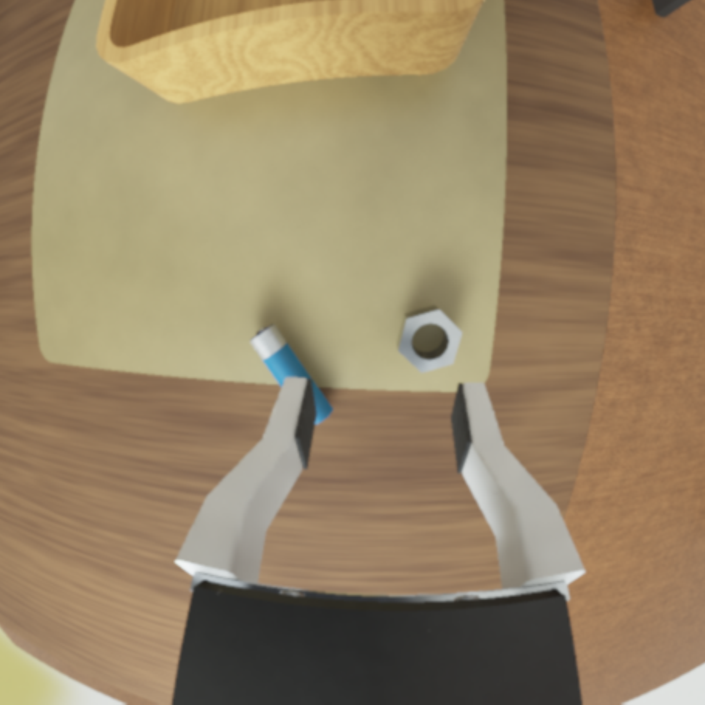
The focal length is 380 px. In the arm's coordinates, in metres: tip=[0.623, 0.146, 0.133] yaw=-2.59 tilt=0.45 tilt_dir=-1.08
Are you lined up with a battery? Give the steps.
Battery: at (287, 364)
Where the gripper would land: (381, 356)
Gap right in the picture ≈ -0.043 m
Gap up in the picture ≈ -0.002 m
Picture right, in the arm's axes = (cos(yaw), sin(yaw)) = (cos(-2.59), sin(-2.59)) = (-0.852, -0.524)
Picture up, in the arm's axes = (-sin(yaw), cos(yaw)) = (0.524, -0.852)
Move = gap right * picture right + gap up * picture up = -0.043 * (-0.852, -0.524) + (-0.002) * (0.524, -0.852) = (0.036, 0.024) m
Goal = tip + move = (0.623, 0.146) + (0.036, 0.024) = (0.659, 0.170) m
Distance to move = sqrt(0.036^2 + 0.024^2) = 0.043 m
Lined up (within 0.02 m)? 0.043 >= 0.02, so no
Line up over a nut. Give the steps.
Nut: at (436, 355)
Where the gripper would land: (381, 356)
Gap right in the picture ≈ 0.025 m
Gap up in the picture ≈ 0.004 m
Picture right, in the arm's axes = (cos(yaw), sin(yaw)) = (cos(-2.59), sin(-2.59)) = (-0.852, -0.524)
Picture up, in the arm's axes = (-sin(yaw), cos(yaw)) = (0.524, -0.852)
Move = gap right * picture right + gap up * picture up = 0.025 * (-0.852, -0.524) + 0.004 * (0.524, -0.852) = (-0.019, -0.017) m
Goal = tip + move = (0.623, 0.146) + (-0.019, -0.017) = (0.604, 0.129) m
Distance to move = sqrt((-0.019)^2 + (-0.017)^2) = 0.025 m
Lined up already (within 0.02 m)? 0.025 >= 0.02, so no
